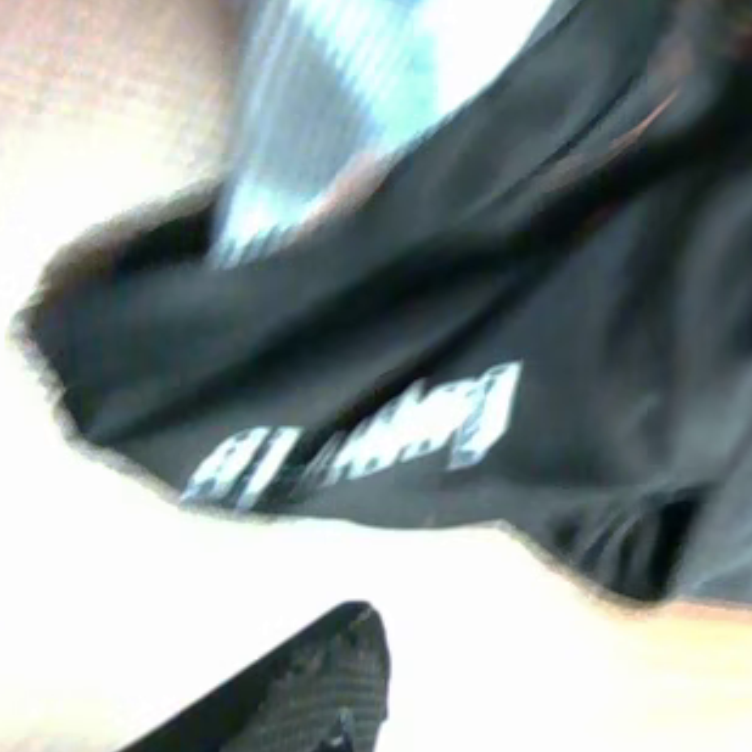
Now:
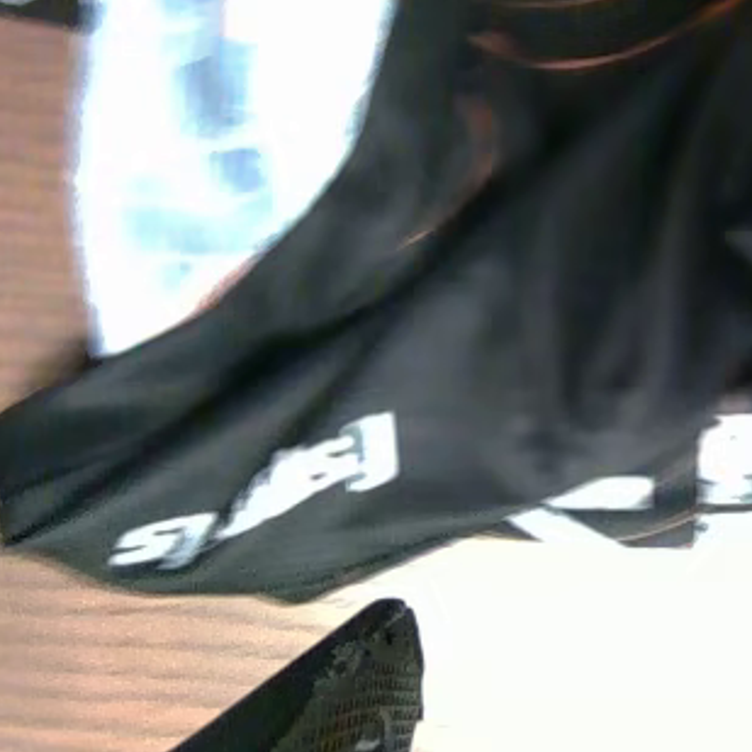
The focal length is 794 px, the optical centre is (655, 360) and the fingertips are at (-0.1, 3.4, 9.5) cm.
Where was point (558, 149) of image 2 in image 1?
[735, 137]
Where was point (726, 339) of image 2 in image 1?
out of view
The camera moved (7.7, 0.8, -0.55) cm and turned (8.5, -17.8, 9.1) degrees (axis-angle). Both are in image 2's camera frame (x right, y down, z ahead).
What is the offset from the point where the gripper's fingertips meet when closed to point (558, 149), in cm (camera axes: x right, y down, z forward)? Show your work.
Same point in image 1: (735, 137)
Lens distortion: small
Corrected for the turn = (735, 137) rotated by (-8.5, 17.8, -9.1) degrees = (963, 218)
Disparity in x = 963 - 558 = 405 px
Pixels from centre = 963 - 655 = 308 px
Depth = (focal length * move right - pixels from centre * move ahead) / disparity = (794 * 7.7 - 308 * (-0.55)) / 405 = (6113.8 - (-169.4)) / 405 = 6283.2 / 405 = 15.5 cm
Right of the camera = (x - centre x) * depth / focal length = (558 - 655) * 15.5 / 794 = -1.9 cm
Down from the camera = (y - centre y) * depth / focal length = (149 - 360) * 15.5 / 794 = -4.1 cm
Offset = (right, down, depth) - fingertips = (-1.9, -4.1, 15.5) - (-0.1, 3.4, 9.5) = (-1.8, -7.5, 6.0) cm
Between the fingers? no
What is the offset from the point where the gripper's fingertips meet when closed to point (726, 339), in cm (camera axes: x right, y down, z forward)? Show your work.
Same point in image 1: out of view, so can't triangulate
Estimated depth ~ 16.9 cm
Right of the camera = (x - centre x) * depth / focal length = (726 - 655) * 16.9 / 794 = 1.5 cm
Down from the camera = (y - centre y) * depth / focal length = (339 - 360) * 16.9 / 794 = -0.4 cm
Offset = (right, down, depth) - fingertips = (1.5, -0.4, 16.9) - (-0.1, 3.4, 9.5) = (1.6, -3.8, 7.4) cm
Between the fingers? no
